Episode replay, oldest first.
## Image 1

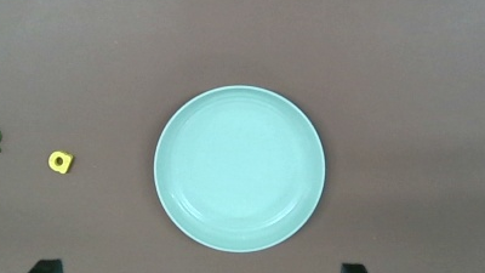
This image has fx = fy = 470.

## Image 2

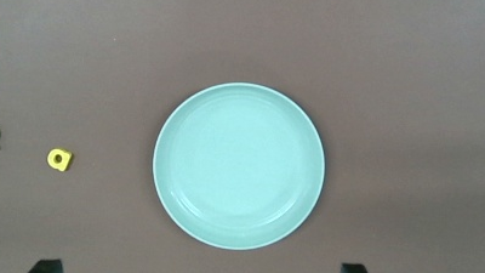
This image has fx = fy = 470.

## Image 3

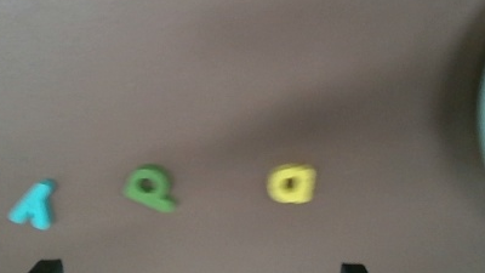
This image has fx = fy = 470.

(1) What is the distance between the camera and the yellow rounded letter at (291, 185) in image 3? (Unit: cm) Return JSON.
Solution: {"estimate_cm": 31.0}
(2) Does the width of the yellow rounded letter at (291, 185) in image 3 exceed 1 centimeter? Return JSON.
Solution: {"estimate": true}
